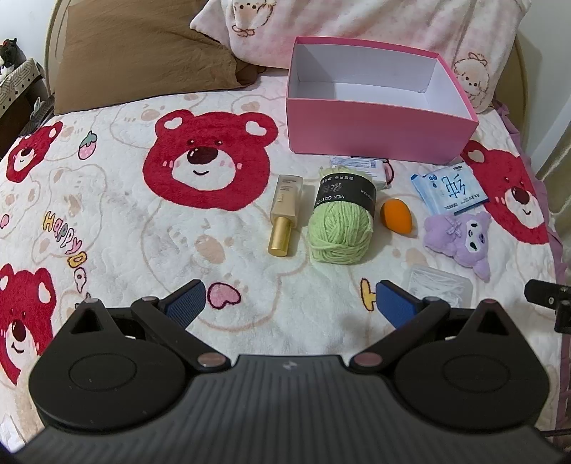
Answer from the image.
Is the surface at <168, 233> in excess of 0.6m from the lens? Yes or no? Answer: no
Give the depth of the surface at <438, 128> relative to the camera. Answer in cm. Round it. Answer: 31
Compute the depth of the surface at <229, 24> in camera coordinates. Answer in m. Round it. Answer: 0.40
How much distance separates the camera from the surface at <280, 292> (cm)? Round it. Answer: 31
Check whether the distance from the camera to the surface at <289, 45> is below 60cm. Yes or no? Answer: yes
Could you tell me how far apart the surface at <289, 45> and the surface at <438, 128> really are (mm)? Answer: 316
